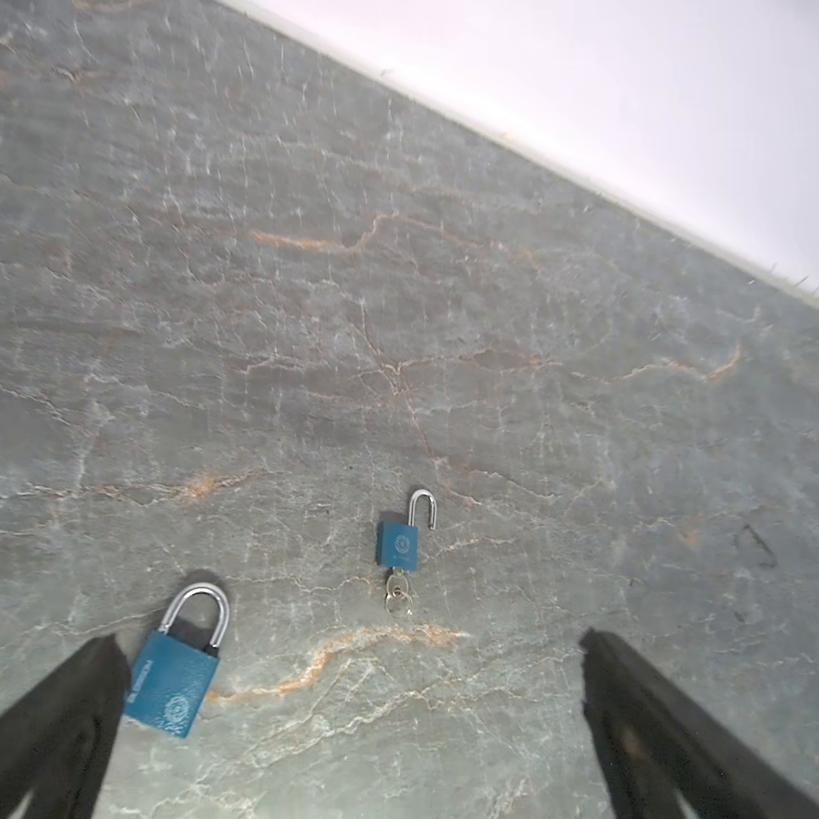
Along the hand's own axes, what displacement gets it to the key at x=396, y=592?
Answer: right 4 centimeters, down 13 centimeters and forward 14 centimeters
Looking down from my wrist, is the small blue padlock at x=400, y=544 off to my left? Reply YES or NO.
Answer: NO
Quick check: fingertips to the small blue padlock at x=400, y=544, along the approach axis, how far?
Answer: 15 centimeters
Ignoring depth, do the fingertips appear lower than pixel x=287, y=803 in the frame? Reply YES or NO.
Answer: NO
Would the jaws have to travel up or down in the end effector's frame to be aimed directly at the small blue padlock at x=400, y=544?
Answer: down
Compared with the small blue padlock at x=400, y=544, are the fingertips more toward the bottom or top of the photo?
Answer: bottom
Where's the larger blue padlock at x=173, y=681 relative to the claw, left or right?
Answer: left
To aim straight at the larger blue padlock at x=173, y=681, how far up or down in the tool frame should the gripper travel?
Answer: down 12 centimeters
